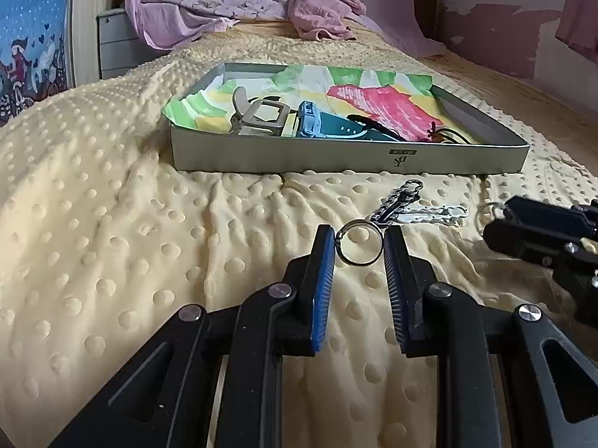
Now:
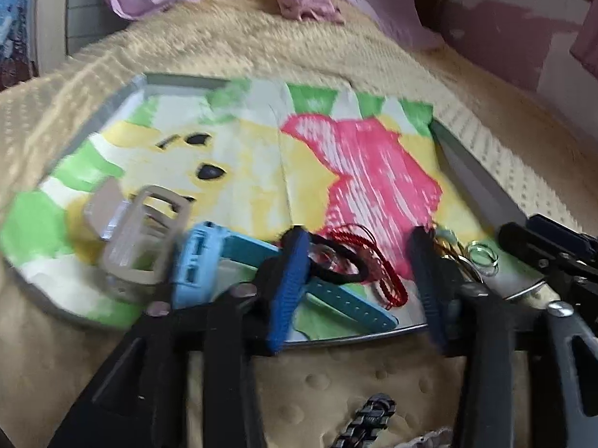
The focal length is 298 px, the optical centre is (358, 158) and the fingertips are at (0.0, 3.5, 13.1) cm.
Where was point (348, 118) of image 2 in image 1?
[371, 86]
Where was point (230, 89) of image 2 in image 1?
[288, 72]
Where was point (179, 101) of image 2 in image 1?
[251, 81]
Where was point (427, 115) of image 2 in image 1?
[428, 83]
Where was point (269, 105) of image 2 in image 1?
[316, 80]
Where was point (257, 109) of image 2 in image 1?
[308, 83]
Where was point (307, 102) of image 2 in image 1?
[342, 78]
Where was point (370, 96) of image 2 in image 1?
[385, 72]
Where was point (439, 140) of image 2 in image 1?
[439, 98]
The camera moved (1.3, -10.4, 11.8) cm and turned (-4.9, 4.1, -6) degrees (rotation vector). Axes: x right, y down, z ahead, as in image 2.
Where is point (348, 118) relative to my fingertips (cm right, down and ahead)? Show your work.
Same point in image 1: (371, 86)
Lens distortion: small
Without the rotation = (371, 86) rotated by (4.9, -4.1, 6) degrees = (359, 59)
Disparity in y = 59 - 118 = -59 px
Pixels from centre = 59 - 158 = -99 px
Depth = (focal length * move down - pixels from centre * move ahead) / disparity = (298 * (-10.4) - (-99) * 11.8) / (-59) = (-3099.2 - (-1168.2)) / (-59) = -1931 / (-59) = 32.7 cm
Right of the camera ~ -1.2 cm
Down from the camera ~ -4.5 cm
From the fingertips = (right, down, depth) - fingertips = (-1.2, -4.5, 32.7) - (0.0, 3.5, 13.1) = (-1.2, -8.0, 19.6) cm
Between the fingers? no
